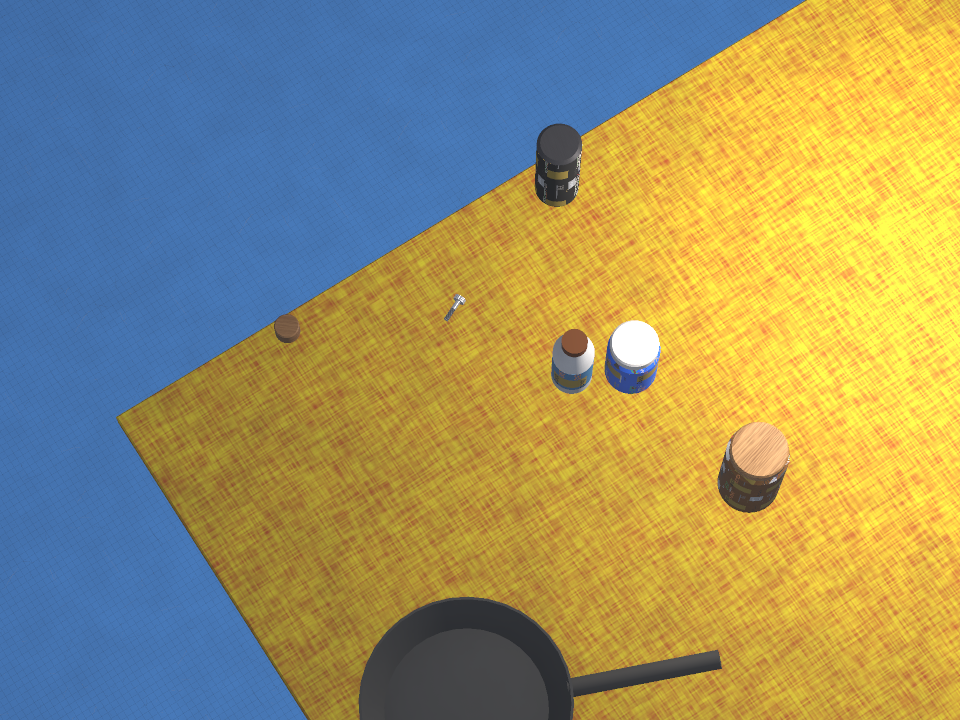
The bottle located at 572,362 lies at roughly 2.9 m from the camera.
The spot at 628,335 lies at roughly 2.9 m from the camera.
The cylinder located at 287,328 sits 3.0 m from the camera.
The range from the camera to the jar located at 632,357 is 2.9 m.
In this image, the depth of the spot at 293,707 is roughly 3.8 m.
